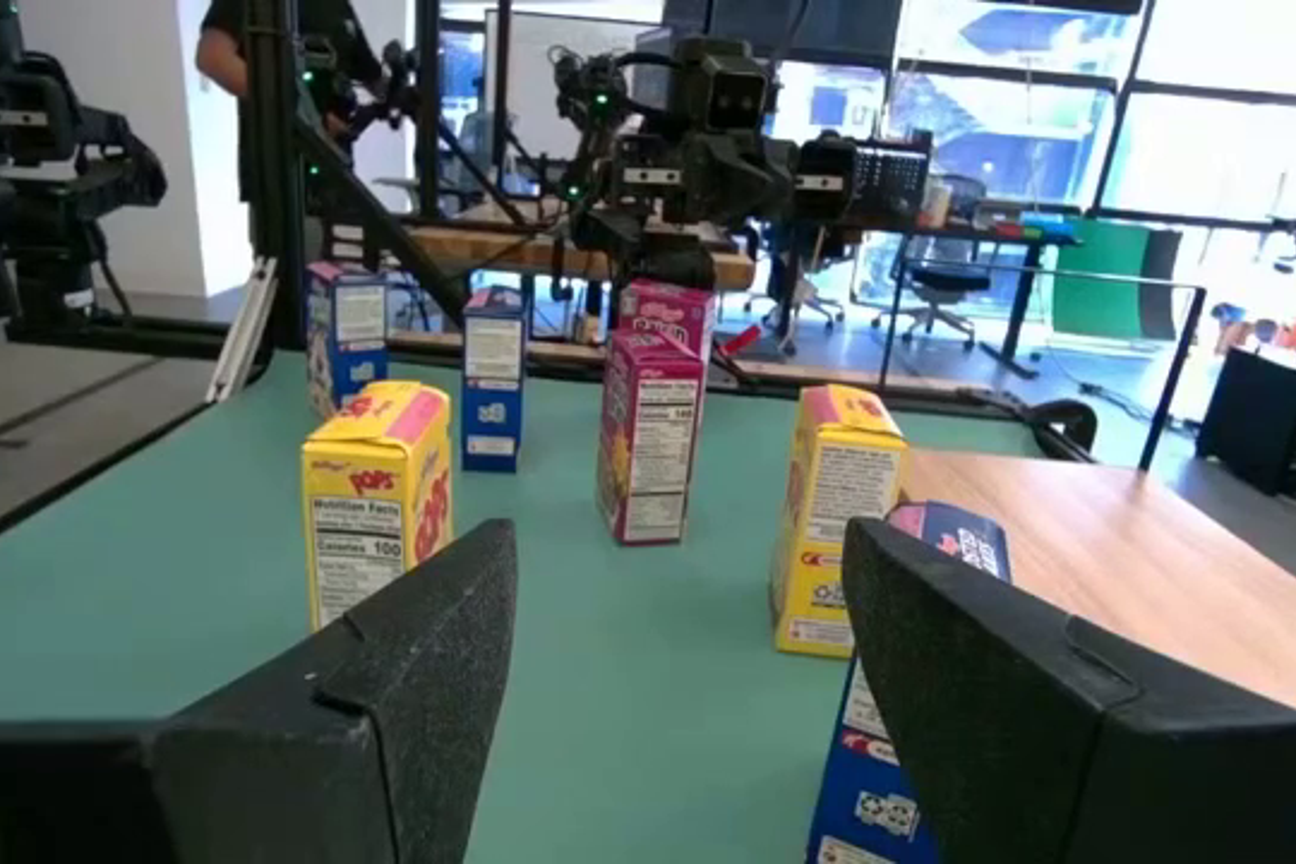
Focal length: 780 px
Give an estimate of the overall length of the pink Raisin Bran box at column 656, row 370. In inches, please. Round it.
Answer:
about 5 inches
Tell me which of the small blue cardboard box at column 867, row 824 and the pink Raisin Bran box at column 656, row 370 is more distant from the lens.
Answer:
the pink Raisin Bran box
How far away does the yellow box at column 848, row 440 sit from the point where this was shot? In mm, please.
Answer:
about 353 millimetres
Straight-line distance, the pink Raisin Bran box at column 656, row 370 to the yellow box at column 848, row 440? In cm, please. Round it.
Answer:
about 13 centimetres
